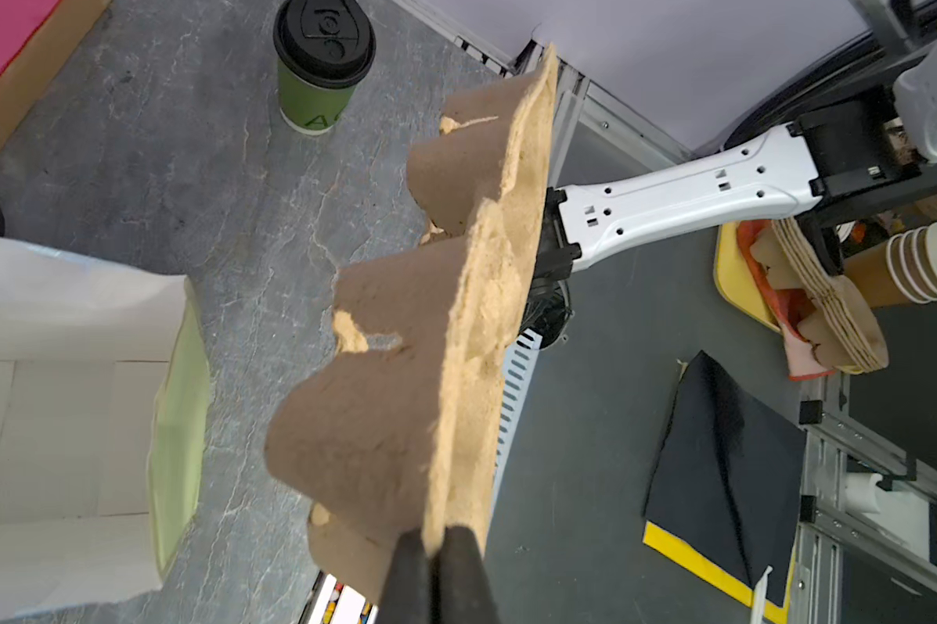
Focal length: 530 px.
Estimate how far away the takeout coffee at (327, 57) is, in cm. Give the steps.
Actual span: about 8.4 cm
Edges: (277, 61), (375, 55)
Span in the image = sqrt((375 - 277)^2 + (61 - 55)^2) = 98 px
Depth = focal length * actual span / span in the image = 530 * 8.4 / 98 = 45.4 cm
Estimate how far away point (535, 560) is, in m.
0.509
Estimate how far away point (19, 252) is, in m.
0.202
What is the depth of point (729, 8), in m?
0.580
